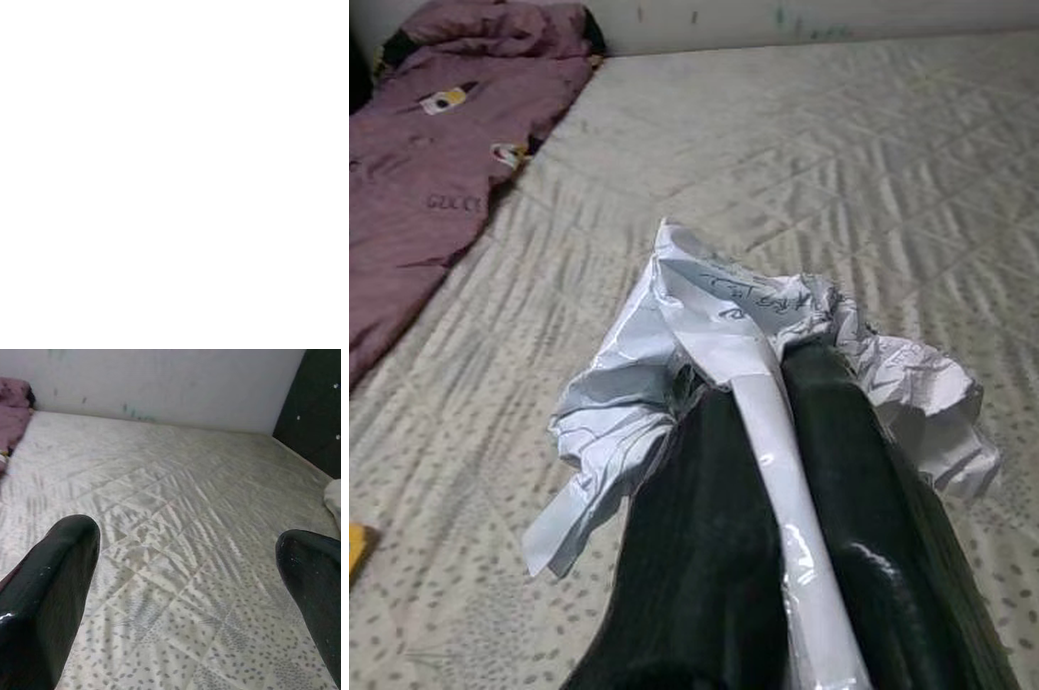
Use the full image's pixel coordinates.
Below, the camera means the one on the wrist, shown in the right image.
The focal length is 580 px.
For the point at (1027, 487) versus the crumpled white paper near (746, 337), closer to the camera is the crumpled white paper near (746, 337).
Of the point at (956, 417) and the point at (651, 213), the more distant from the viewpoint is the point at (651, 213).
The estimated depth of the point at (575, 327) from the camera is 66.0 centimeters.
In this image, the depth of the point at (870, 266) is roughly 66.7 centimeters.
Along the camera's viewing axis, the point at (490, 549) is 47.8 centimeters out.
